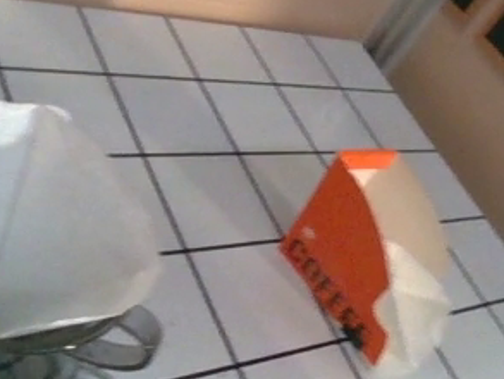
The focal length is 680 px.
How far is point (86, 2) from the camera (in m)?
0.683
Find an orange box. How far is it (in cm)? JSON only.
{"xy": [365, 245], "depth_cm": 49.0}
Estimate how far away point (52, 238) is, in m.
0.294
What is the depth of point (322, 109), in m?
0.758
